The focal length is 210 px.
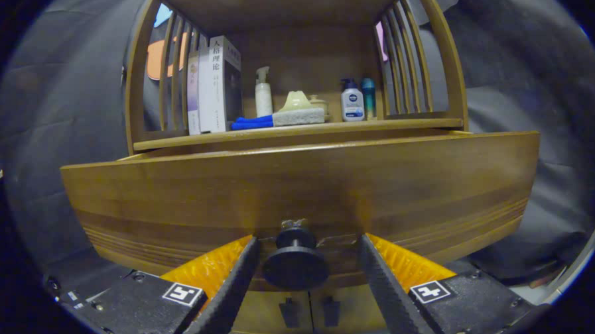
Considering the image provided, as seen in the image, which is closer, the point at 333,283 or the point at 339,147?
the point at 339,147

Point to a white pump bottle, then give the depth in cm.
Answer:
(263, 91), 54.3 cm

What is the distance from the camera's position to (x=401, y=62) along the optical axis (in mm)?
410

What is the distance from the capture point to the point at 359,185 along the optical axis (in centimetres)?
13.4

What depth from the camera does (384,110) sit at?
580mm

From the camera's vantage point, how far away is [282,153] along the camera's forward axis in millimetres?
127

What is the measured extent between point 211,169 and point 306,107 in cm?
19.3

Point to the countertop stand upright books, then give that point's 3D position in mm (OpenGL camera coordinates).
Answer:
[217,85], at (-186, 213, -434)

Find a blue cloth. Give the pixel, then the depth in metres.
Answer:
(251, 122), 0.463 metres

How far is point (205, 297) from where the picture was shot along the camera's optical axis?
70 mm

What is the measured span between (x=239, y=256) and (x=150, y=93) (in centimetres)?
126.4

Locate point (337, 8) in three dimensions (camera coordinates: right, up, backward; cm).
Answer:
(10.3, 49.2, -41.4)

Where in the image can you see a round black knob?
(296, 265)

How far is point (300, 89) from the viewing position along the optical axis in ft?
1.918

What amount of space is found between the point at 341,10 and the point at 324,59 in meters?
0.193

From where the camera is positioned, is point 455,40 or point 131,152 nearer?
point 131,152

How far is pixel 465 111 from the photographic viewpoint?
24.5 cm

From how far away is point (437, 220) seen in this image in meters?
0.144

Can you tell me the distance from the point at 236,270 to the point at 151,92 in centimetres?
126.6

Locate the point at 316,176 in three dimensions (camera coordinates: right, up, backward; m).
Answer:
(0.012, -0.007, -0.132)

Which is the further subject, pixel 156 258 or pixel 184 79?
pixel 184 79
